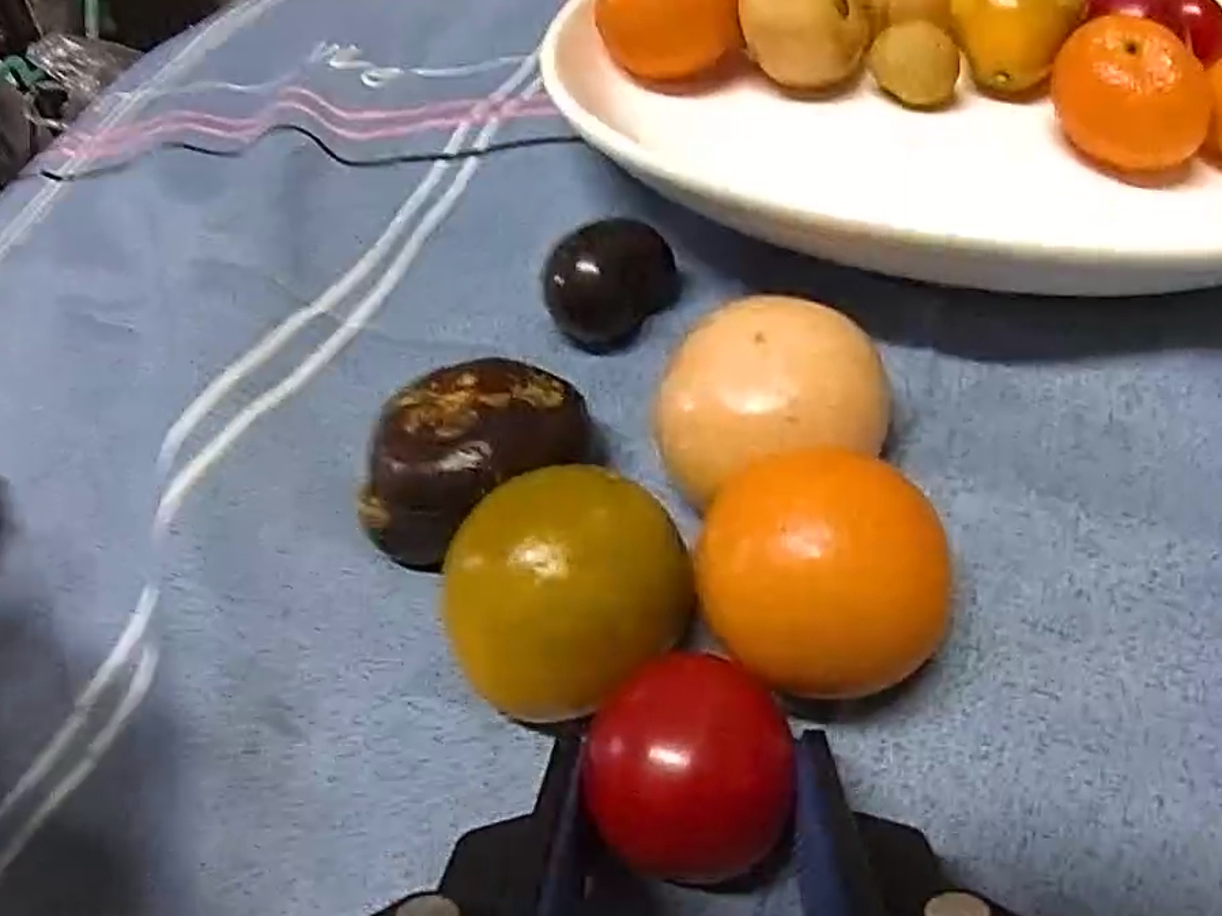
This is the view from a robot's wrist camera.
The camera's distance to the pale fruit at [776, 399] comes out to 5.5 in.
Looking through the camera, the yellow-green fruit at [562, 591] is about 4.7 in away.
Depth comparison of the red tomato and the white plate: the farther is the white plate.
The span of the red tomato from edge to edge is 1.1 in.
